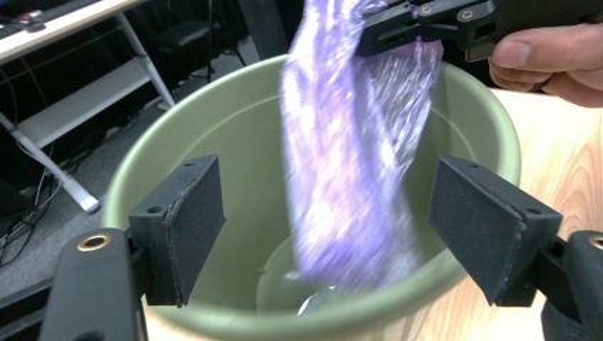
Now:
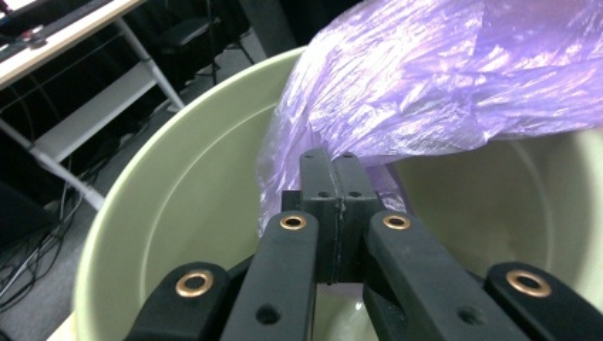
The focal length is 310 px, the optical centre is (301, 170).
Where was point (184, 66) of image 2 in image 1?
[179, 66]
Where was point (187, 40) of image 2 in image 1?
[185, 41]
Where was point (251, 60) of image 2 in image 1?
[245, 66]
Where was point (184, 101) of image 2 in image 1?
[174, 100]
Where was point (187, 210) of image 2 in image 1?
hidden
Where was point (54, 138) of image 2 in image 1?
[39, 123]
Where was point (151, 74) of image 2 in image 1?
[145, 70]
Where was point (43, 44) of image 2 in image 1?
[41, 29]
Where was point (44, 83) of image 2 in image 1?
[35, 67]
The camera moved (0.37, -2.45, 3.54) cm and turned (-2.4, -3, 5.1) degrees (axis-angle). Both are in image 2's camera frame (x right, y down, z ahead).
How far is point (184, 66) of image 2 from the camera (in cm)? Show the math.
Same point in image 1: (179, 66)
Lens distortion: small
With the camera's turn undone = (179, 66) rotated by (2.4, 3, -5.1) degrees = (187, 64)
Disparity in x = 187 - 184 = 3 px, too small to triangulate
Depth by eye: about 205.0 cm
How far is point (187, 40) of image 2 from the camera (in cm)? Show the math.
Same point in image 1: (185, 41)
Lens distortion: small
With the camera's turn undone = (185, 41) rotated by (2.4, 3, -5.1) degrees = (190, 38)
Disparity in x = 190 - 187 = 3 px, too small to triangulate
Depth by eye: about 168.5 cm
